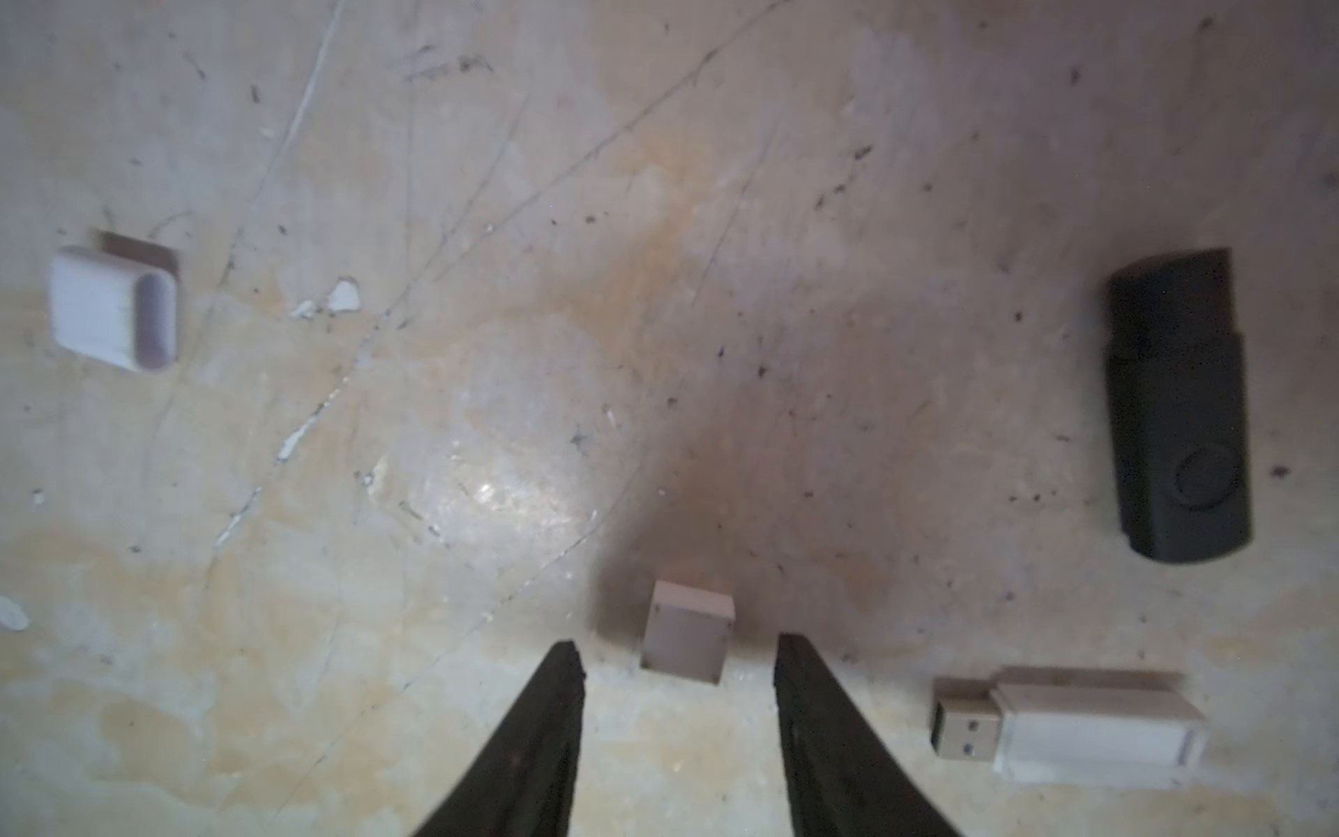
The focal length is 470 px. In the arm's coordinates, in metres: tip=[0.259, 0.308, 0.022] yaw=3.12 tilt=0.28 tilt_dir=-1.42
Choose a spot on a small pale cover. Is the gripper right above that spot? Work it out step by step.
Small pale cover: at (686, 632)
Where the gripper would land: (678, 657)
Offset right in the image ≈ 0.002 m
Offset up in the image ≈ 0.005 m
Image right, in the arm's axes = (cos(yaw), sin(yaw)) = (cos(3.12), sin(3.12)) = (-1.000, 0.022)
Image up, in the arm's axes = (-sin(yaw), cos(yaw)) = (-0.022, -1.000)
Move = offset right × image right + offset up × image up = 0.002 × (-1.000, 0.022) + 0.005 × (-0.022, -1.000) = (-0.002, -0.005) m
Goal = tip + move = (0.259, 0.308) + (-0.002, -0.005) = (0.257, 0.303) m
Distance to move = √((-0.002)² + (-0.005)²) = 0.005 m
Lined up (within 0.02 m)? 0.005 < 0.02, so yes
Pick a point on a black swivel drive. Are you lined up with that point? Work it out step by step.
Black swivel drive: at (1178, 413)
Where the gripper would land: (678, 657)
Offset right in the image ≈ 0.091 m
Offset up in the image ≈ 0.052 m
Image right, in the arm's axes = (cos(yaw), sin(yaw)) = (cos(3.12), sin(3.12)) = (-1.000, 0.022)
Image up, in the arm's axes = (-sin(yaw), cos(yaw)) = (-0.022, -1.000)
Move = offset right × image right + offset up × image up = 0.091 × (-1.000, 0.022) + 0.052 × (-0.022, -1.000) = (-0.092, -0.050) m
Goal = tip + move = (0.259, 0.308) + (-0.092, -0.050) = (0.167, 0.258) m
Distance to move = √((-0.092)² + (-0.050)²) = 0.105 m
Lined up (within 0.02 m)? 0.105 ≥ 0.02, so no
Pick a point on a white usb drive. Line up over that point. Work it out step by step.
White usb drive: at (1066, 731)
Where the gripper would land: (678, 657)
Offset right in the image ≈ 0.086 m
Offset up in the image ≈ -0.015 m
Image right, in the arm's axes = (cos(yaw), sin(yaw)) = (cos(3.12), sin(3.12)) = (-1.000, 0.022)
Image up, in the arm's axes = (-sin(yaw), cos(yaw)) = (-0.022, -1.000)
Move = offset right × image right + offset up × image up = 0.086 × (-1.000, 0.022) + (-0.015) × (-0.022, -1.000) = (-0.086, 0.017) m
Goal = tip + move = (0.259, 0.308) + (-0.086, 0.017) = (0.173, 0.325) m
Distance to move = √((-0.086)² + 0.017²) = 0.088 m
Already lined up (within 0.02 m)? 0.088 ≥ 0.02, so no
